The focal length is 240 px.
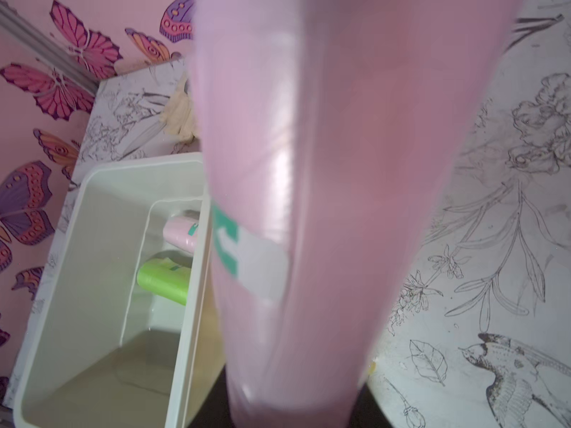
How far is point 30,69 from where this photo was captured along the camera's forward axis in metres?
0.572

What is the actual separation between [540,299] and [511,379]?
3.42 inches

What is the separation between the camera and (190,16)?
51.5 centimetres

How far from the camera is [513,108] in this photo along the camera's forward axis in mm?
321

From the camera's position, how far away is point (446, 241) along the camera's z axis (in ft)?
1.006

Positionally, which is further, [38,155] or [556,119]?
[38,155]

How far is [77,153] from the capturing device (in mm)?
655

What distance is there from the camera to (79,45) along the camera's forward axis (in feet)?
1.950

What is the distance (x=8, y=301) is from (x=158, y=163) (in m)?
0.544

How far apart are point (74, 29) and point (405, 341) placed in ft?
2.886

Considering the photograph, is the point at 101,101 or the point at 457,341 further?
the point at 101,101

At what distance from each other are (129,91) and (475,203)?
756mm

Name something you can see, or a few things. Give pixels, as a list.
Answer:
- held roll (322, 186)

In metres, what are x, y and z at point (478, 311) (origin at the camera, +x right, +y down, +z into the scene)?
(0.225, 0.106, 0.278)

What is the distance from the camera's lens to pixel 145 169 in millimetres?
314

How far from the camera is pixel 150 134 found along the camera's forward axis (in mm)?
538

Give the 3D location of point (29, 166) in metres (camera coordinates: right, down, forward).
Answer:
(-0.593, -0.103, 0.561)

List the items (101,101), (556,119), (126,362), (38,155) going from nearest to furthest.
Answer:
(556,119) → (126,362) → (38,155) → (101,101)
